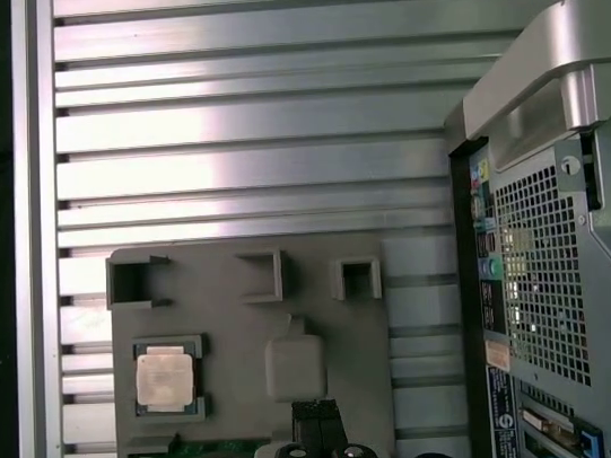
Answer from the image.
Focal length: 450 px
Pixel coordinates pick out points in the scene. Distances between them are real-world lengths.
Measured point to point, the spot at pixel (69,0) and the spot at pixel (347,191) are 29.1 centimeters apart.
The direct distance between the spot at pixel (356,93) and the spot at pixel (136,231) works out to 21.5 centimeters.
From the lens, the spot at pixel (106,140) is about 37.2 centimeters away.
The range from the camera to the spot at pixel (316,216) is 36.6 centimeters.
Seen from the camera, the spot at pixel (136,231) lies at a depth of 36.5 centimeters.
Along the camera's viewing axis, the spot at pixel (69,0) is 38.4 centimeters out.
